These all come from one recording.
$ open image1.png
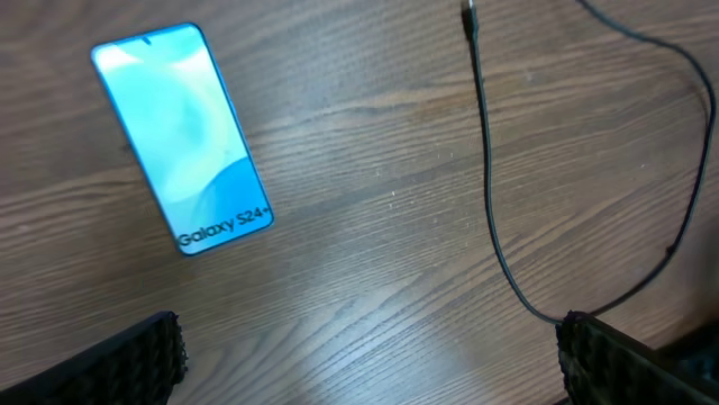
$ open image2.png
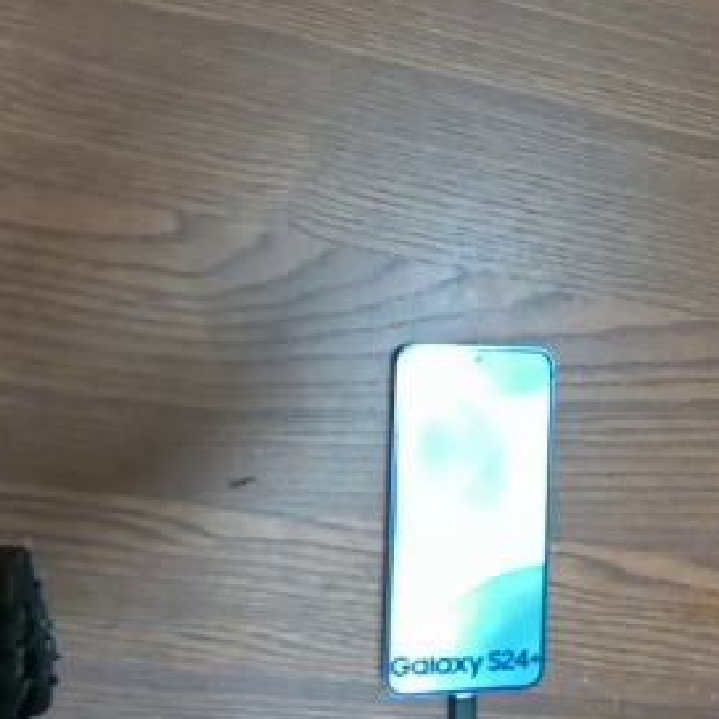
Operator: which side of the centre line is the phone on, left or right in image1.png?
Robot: Left
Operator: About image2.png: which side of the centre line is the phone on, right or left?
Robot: Right
